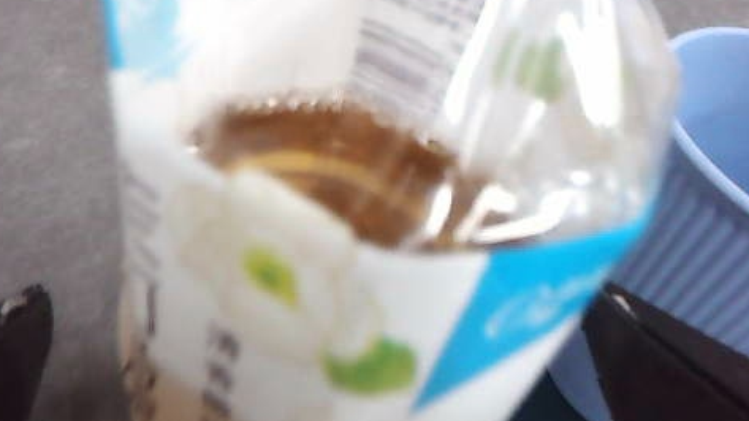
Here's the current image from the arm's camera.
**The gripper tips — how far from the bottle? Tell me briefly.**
Straight-line range from the fingertips to the bottle: 6.0 centimeters.

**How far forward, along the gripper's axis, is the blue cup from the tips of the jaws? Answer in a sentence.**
The along-axis distance from the fingertips to the blue cup works out to 3.2 centimeters.

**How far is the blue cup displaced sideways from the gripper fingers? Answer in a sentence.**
To be in line with the blue cup, the fingertips should slide 8.7 centimeters right.

